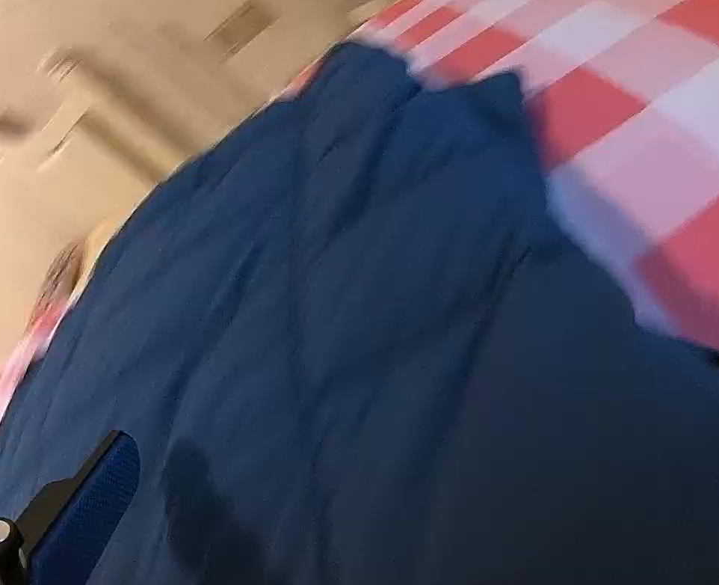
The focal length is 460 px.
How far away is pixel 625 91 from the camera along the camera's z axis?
0.158 m

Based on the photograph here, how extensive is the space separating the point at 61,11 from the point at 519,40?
47.21 inches

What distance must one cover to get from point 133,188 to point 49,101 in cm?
37.1

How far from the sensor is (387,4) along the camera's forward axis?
750 millimetres

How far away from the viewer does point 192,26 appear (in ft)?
3.212

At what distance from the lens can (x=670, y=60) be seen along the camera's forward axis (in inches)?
5.96

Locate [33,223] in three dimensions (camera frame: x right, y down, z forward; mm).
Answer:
(-1002, -226, 1165)

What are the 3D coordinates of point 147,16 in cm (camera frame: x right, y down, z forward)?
(-51.9, -70.6, 93.2)

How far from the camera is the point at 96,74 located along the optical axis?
0.987 m

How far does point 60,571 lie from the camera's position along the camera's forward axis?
61 mm

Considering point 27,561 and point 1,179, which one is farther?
point 1,179

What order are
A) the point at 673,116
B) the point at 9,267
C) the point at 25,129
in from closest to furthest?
the point at 673,116 < the point at 25,129 < the point at 9,267

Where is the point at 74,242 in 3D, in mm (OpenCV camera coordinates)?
(-882, -164, 1243)

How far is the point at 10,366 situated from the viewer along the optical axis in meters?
0.574

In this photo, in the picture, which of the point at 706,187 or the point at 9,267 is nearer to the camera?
the point at 706,187

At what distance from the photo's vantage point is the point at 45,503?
0.228 feet

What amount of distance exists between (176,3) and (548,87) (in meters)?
1.108

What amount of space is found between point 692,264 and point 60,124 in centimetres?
134.1

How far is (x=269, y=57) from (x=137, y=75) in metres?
0.352

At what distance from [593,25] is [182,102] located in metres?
1.134

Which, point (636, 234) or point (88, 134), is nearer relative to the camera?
point (636, 234)

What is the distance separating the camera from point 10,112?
3.188ft

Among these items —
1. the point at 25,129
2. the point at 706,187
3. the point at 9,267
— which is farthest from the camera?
the point at 9,267
